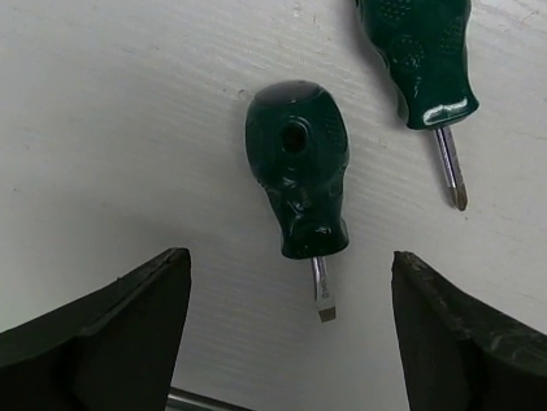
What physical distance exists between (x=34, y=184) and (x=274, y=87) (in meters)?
0.103

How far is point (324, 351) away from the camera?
8.68 inches

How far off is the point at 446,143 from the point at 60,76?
0.141m

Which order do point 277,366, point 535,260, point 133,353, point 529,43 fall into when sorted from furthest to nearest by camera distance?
point 277,366, point 535,260, point 529,43, point 133,353

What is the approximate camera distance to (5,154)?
19.8 cm

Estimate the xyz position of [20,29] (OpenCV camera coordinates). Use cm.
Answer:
(-8.8, -6.2, 18.2)

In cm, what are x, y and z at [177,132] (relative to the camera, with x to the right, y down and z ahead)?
(-3.5, -2.7, 19.1)

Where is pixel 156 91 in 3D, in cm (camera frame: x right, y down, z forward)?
(-4.2, -4.1, 18.6)

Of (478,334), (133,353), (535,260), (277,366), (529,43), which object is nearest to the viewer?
(478,334)

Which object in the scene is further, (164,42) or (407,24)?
(164,42)

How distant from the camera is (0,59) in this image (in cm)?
18.6

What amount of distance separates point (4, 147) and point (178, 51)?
0.077 metres

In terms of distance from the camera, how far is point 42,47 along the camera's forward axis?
0.183m

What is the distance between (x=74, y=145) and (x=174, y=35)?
56mm

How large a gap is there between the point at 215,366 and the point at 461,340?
0.544 feet

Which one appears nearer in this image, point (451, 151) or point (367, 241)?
point (451, 151)

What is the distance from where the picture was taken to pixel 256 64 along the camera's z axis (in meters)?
0.181

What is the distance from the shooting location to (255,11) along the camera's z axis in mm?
175

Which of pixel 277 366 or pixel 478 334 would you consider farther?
pixel 277 366

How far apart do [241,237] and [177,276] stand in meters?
0.069

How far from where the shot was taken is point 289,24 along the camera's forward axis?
176mm

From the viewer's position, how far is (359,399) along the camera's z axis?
0.749 feet

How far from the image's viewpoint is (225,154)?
19.3cm
